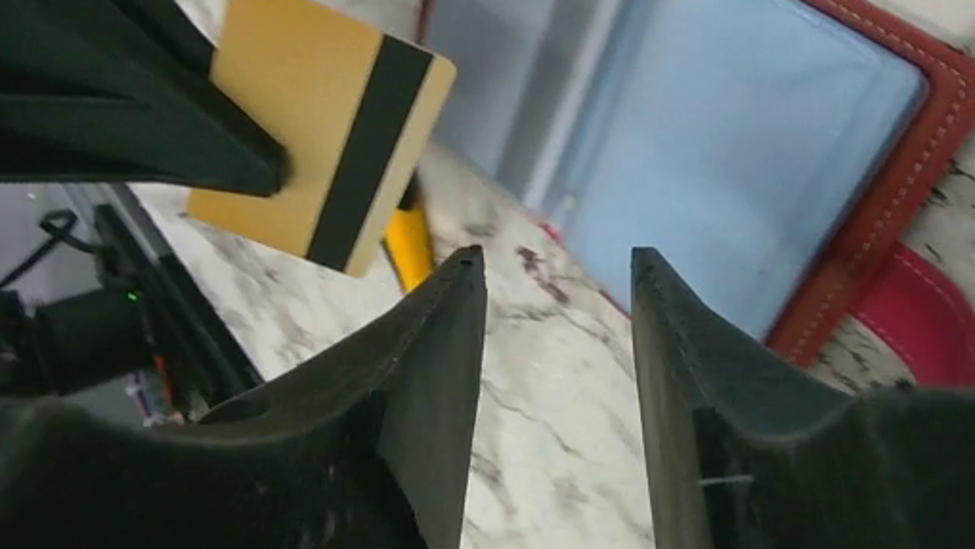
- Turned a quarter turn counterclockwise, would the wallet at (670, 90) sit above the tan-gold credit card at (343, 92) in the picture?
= yes
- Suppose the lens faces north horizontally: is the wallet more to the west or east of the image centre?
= east
